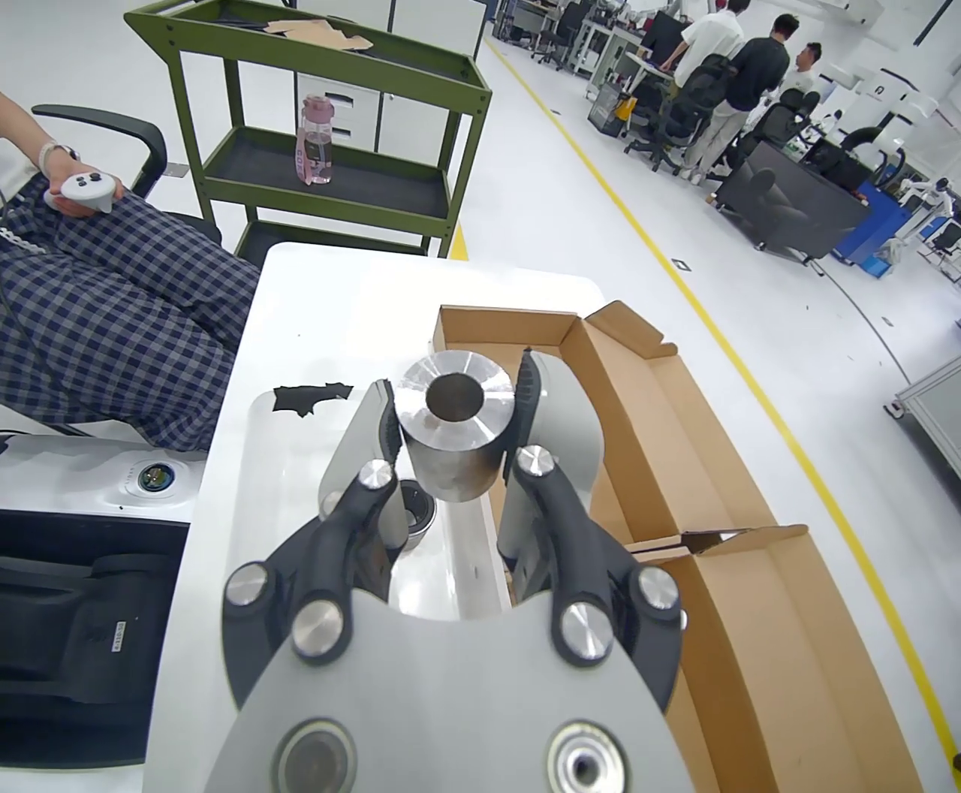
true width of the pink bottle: 9.3 cm.
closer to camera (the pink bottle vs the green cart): The green cart.
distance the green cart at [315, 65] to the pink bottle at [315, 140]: 31.7 cm.
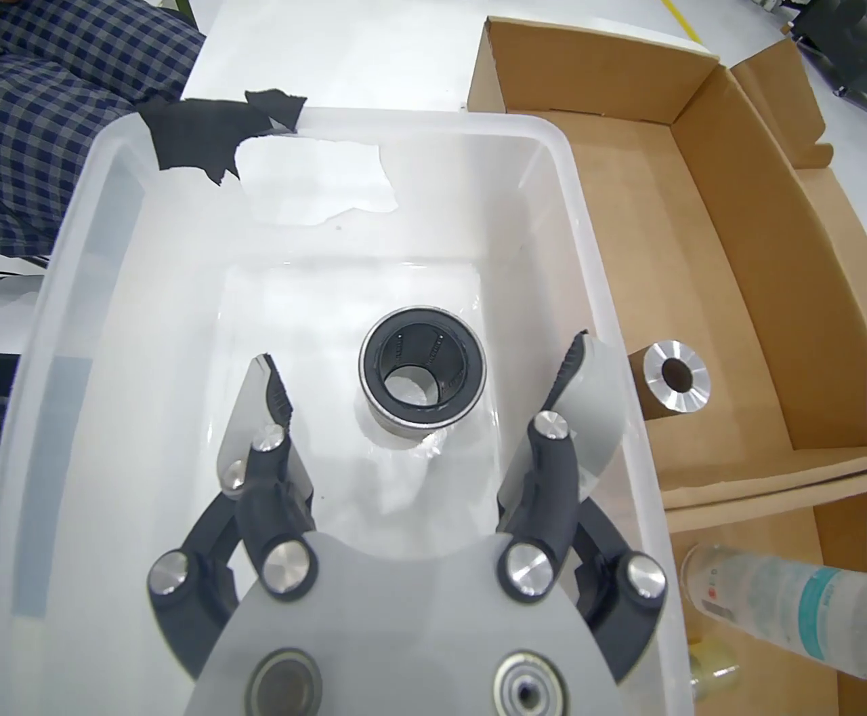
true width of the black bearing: 4.9 cm.
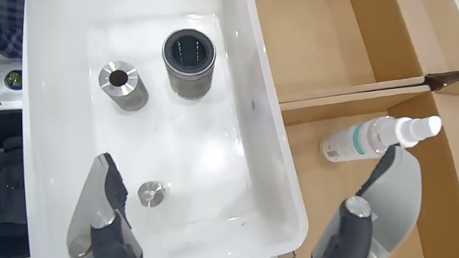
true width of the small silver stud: 2.6 cm.
